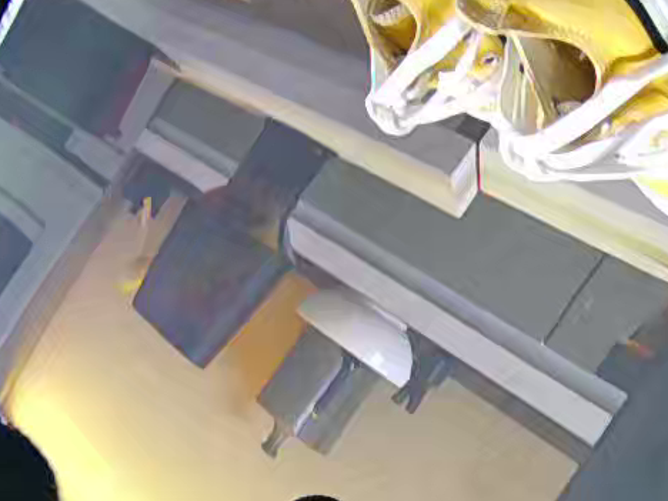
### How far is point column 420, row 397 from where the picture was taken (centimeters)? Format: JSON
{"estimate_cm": 60}

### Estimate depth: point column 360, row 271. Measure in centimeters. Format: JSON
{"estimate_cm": 68}

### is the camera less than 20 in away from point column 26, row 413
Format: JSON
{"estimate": false}

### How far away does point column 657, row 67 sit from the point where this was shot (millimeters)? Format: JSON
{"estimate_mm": 267}

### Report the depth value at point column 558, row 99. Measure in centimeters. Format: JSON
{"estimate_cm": 31}

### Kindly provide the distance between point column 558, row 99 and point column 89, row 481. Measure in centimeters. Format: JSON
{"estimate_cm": 64}

